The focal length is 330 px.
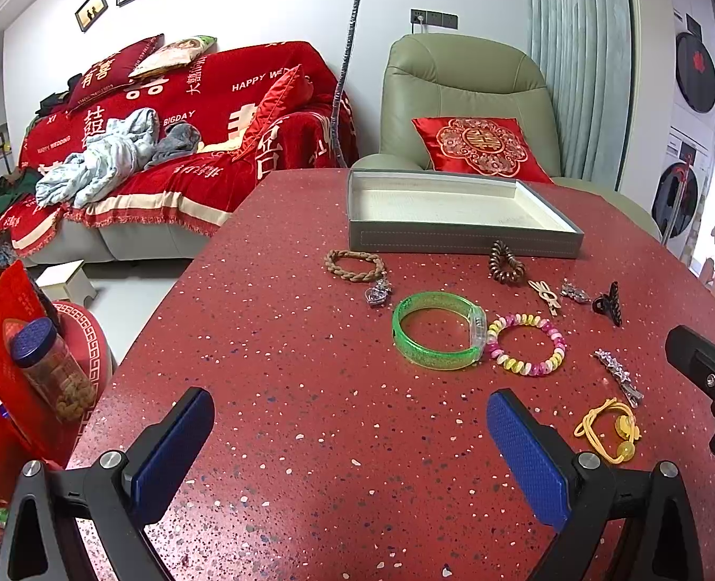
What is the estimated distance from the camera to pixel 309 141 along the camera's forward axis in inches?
34.20

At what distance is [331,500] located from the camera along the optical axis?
14.3cm

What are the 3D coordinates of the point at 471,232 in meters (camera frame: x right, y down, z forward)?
(0.121, -0.061, 0.330)

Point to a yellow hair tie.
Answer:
(608, 429)

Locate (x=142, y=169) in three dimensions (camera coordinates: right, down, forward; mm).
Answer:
(-892, -512, 1085)

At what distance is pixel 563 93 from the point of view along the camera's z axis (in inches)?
42.20

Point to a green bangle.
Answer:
(436, 339)

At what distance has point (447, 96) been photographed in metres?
1.106

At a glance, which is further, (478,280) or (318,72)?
(318,72)

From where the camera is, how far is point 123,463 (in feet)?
0.192

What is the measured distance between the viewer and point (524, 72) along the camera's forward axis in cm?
105.2

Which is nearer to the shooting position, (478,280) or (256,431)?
(256,431)

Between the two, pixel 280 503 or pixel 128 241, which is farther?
pixel 128 241

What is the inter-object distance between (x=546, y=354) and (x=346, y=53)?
0.875m

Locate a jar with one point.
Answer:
[49,373]

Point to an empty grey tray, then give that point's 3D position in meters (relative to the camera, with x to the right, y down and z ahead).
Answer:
(462, 244), at (0.113, -0.050, 0.337)

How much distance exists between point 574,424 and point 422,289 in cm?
17.5

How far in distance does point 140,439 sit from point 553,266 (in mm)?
396

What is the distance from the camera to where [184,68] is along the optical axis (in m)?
1.231

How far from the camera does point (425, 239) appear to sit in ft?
1.098

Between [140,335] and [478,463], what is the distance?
27.5 centimetres
